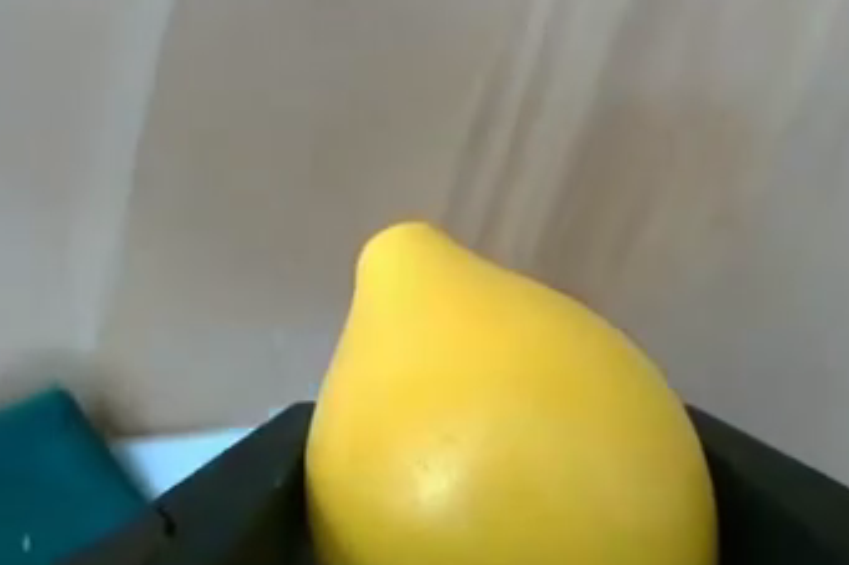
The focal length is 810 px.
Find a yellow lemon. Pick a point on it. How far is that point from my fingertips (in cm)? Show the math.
Where the fingertips would meet: at (509, 446), depth ≈ 11.0 cm
Yellow lemon: at (504, 508), depth ≈ 7.5 cm
Ahead = object depth − fingertip depth = 7.5 − 11.0 = -3.5 cm
Right of the fingertips ≈ -0.4 cm
Down from the fingertips ≈ 0.0 cm
Distance = √(ahead² + right² + down²) = √((-3.5)² + (-0.4)² + 0.0²) = 3.5 cm
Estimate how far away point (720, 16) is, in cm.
11.7
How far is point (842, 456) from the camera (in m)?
0.14
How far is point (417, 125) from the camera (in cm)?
12.2
